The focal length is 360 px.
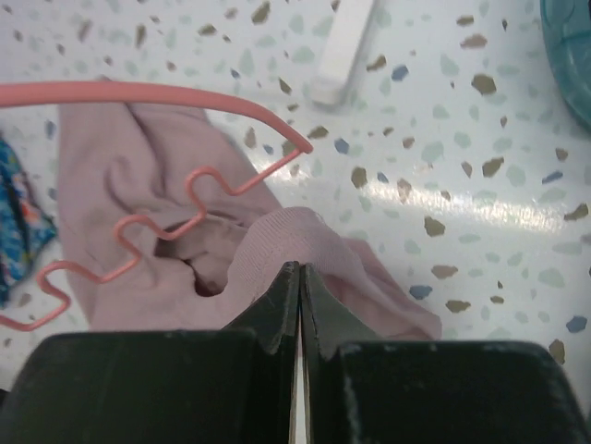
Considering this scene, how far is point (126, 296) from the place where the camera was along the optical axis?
0.344 metres

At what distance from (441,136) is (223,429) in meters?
0.323

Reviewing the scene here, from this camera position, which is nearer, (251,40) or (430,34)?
(430,34)

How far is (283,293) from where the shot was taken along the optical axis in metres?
0.105

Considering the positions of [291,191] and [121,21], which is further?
[121,21]

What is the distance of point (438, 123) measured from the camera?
0.312 meters

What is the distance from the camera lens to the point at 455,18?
0.311 m

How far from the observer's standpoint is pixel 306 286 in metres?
0.113

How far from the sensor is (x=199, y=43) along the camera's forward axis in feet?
1.201

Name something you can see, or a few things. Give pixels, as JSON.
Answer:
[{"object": "coral-pink hanger", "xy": [138, 92]}]

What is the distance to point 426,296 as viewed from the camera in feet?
1.018

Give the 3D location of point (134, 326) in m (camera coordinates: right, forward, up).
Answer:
(-0.156, 0.335, -0.091)

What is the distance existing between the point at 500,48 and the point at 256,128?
0.734 ft

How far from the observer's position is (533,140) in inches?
11.60

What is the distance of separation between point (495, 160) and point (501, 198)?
32 mm

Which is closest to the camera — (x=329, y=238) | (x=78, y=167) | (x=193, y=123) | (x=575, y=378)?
(x=329, y=238)

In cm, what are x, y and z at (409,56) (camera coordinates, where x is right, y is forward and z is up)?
(9.4, 31.9, 15.1)

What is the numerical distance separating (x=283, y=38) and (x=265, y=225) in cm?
24.9
